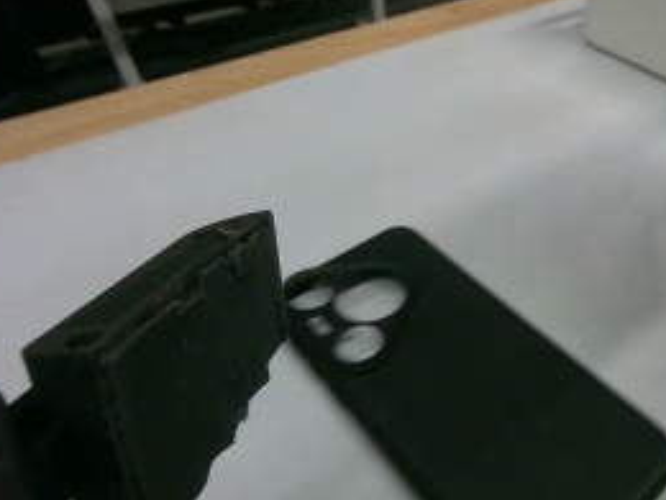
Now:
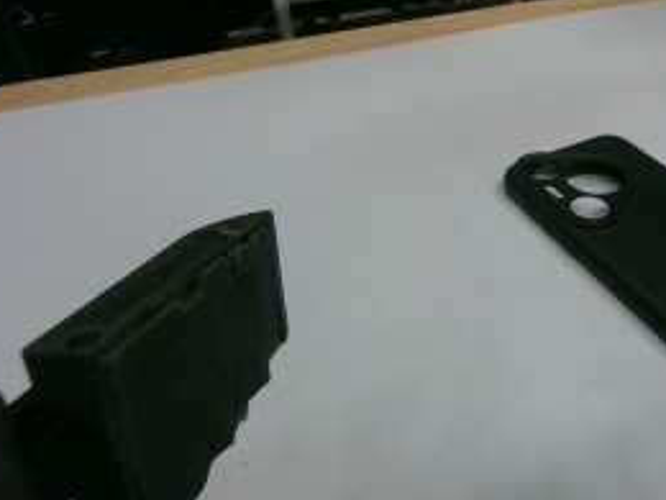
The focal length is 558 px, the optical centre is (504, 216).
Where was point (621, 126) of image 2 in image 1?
[420, 204]
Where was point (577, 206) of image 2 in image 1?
[344, 344]
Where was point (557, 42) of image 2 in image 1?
[362, 91]
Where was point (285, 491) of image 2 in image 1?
out of view
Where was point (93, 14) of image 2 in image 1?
out of view
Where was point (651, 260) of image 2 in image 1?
[424, 408]
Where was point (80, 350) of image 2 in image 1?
on the gripper
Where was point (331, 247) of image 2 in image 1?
hidden
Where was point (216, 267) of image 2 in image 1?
on the gripper
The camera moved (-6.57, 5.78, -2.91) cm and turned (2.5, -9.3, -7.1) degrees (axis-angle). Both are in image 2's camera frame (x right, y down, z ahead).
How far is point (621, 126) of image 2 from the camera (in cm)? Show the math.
In image 1: (420, 204)
Lens distortion: small
Without the rotation = (420, 204) rotated by (-2.5, 9.3, 7.1) degrees = (512, 224)
Disparity in x = 512 − 621 = -109 px
Pixels from centre = 512 − 504 = 8 px
Depth = (focal length × move right − pixels from centre × move ahead) ÷ disparity = (558 × (-6.57) − 8 × (-2.91)) ÷ (-109) = (-3666.06 − (-23.28)) ÷ (-109) = -3642.78 ÷ (-109) = 33.4 cm
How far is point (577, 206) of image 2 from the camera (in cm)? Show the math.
In image 1: (344, 344)
Lens distortion: small
Without the rotation = (344, 344) rotated by (-2.5, 9.3, 7.1) degrees = (422, 350)
Disparity in x = 422 − 577 = -155 px
Pixels from centre = 422 − 504 = -82 px
Depth = (focal length × move right − pixels from centre × move ahead) ÷ disparity = (558 × (-6.57) − (-82) × (-2.91)) ÷ (-155) = (-3666.06 − 238.62) ÷ (-155) = -3904.68 ÷ (-155) = 25.2 cm
